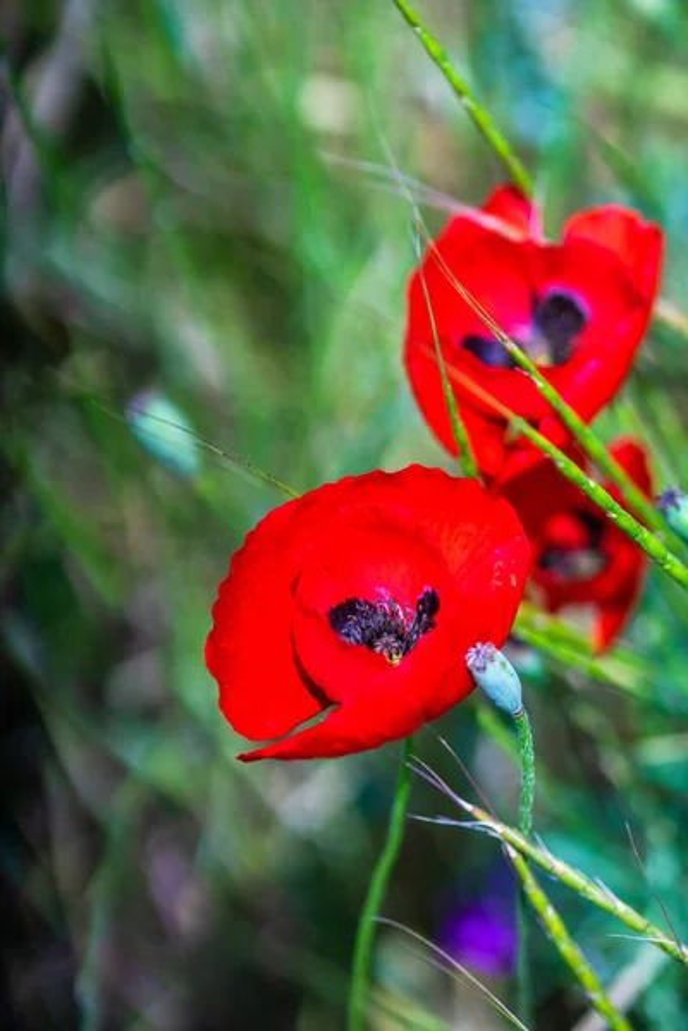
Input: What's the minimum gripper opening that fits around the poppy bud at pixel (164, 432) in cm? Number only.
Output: 1.1
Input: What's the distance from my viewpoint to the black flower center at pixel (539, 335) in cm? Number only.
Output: 35.8
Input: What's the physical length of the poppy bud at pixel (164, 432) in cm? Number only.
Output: 2.1
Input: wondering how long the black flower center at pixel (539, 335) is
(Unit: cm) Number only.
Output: 2.4
